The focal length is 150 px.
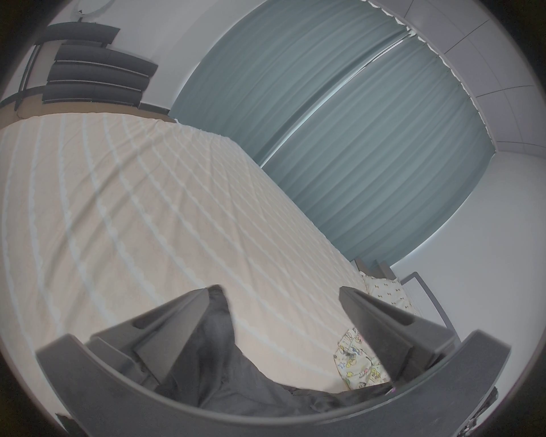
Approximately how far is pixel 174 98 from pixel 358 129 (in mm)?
2189

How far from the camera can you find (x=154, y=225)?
0.820ft

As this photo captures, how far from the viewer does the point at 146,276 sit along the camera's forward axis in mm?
186

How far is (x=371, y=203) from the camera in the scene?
49.55 inches

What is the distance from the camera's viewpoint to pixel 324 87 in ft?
3.370

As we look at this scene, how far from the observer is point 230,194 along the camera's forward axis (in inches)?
21.37

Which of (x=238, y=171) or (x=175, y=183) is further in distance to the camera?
(x=238, y=171)

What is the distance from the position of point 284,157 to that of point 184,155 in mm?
1037

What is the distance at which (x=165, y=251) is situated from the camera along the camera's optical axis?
23.9cm

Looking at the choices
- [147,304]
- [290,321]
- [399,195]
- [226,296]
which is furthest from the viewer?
[399,195]

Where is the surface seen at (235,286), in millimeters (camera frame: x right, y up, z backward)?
(-81, -152, -303)

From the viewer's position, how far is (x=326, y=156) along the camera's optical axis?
1.247 metres

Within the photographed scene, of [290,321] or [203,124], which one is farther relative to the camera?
[203,124]

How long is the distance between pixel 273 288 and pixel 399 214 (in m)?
1.541

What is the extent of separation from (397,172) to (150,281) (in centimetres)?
172.6

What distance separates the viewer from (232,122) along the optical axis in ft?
4.463

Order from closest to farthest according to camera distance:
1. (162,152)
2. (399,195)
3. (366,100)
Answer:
(162,152), (366,100), (399,195)

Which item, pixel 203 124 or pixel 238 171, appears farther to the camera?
pixel 203 124

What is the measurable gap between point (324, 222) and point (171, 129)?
1.422 metres

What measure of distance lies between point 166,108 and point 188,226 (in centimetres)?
216.5

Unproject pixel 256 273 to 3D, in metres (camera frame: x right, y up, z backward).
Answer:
(-0.041, -0.146, -0.376)

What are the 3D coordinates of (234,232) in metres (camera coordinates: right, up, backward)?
(-0.110, -0.040, -0.424)

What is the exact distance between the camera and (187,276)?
24.1cm
